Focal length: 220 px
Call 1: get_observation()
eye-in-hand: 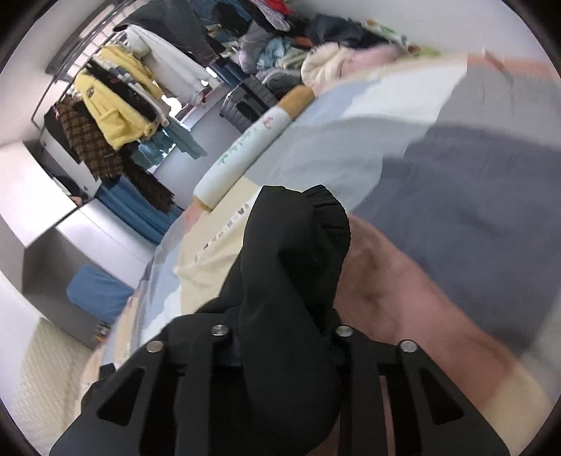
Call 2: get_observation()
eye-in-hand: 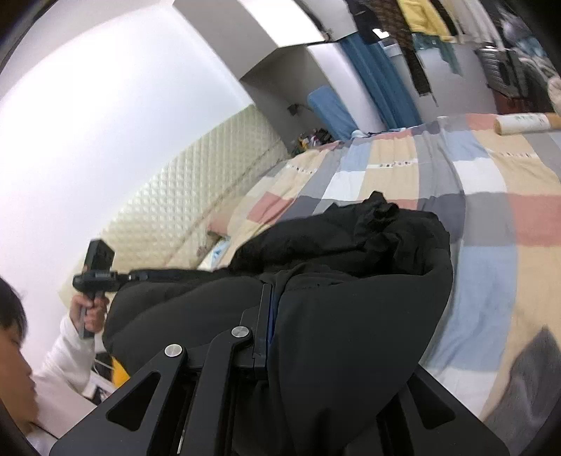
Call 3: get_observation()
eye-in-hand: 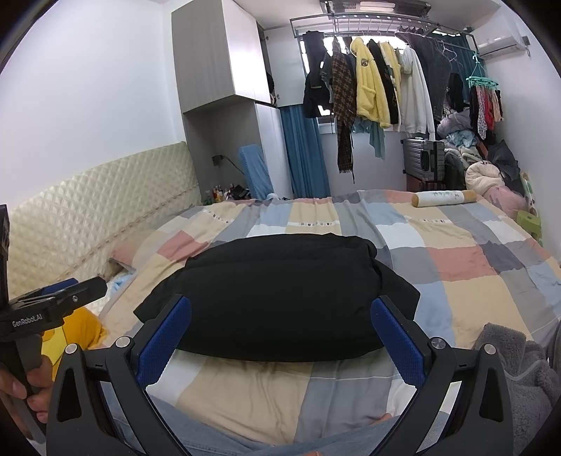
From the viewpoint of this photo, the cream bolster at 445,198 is 80.9 cm away.
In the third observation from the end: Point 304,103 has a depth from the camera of 49.9 cm.
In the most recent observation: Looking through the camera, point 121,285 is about 64.7 cm away.
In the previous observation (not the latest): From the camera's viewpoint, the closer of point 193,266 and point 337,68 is point 193,266.
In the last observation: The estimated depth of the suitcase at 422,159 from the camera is 156.8 cm.
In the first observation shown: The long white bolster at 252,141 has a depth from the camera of 48.3 cm.
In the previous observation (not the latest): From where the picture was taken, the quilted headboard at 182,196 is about 106.9 cm away.
